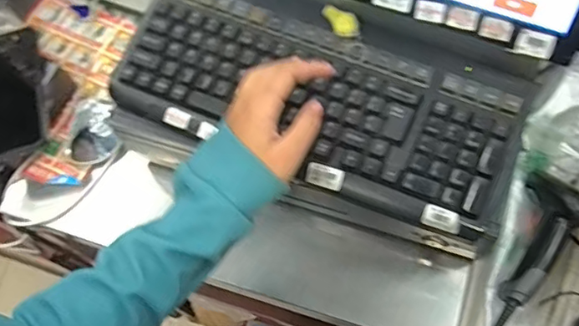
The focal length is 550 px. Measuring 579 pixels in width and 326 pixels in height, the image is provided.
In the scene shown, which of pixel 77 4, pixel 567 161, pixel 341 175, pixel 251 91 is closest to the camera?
pixel 251 91

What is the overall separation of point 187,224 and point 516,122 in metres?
0.303

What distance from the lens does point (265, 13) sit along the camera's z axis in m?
0.558

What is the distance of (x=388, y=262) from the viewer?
59.6 centimetres

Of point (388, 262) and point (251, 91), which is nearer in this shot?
point (251, 91)

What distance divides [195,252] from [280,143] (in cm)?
10.2

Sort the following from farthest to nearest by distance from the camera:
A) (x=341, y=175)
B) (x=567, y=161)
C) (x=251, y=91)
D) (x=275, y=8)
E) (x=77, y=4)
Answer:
(x=77, y=4) → (x=567, y=161) → (x=275, y=8) → (x=341, y=175) → (x=251, y=91)

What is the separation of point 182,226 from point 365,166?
0.180 m

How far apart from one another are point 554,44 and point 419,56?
0.122 meters

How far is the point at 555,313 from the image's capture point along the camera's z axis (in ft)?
1.768

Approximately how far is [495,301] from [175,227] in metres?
0.332

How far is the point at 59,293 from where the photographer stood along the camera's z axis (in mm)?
392

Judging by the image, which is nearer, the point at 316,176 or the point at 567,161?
the point at 316,176

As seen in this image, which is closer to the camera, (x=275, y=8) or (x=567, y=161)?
(x=275, y=8)

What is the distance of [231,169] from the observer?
0.412 meters

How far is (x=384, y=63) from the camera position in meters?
0.523

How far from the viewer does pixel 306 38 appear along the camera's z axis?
21.43 inches

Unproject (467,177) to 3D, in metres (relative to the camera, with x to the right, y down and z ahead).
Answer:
(0.159, 0.014, 0.475)

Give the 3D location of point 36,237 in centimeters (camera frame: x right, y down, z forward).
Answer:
(-34.0, 10.4, 76.6)

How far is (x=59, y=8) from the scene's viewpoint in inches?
30.48

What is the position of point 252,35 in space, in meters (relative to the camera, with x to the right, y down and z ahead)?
(-0.034, -0.122, 0.551)

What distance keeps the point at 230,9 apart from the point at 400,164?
0.232 meters

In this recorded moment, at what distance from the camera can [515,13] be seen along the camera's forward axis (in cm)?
45.7
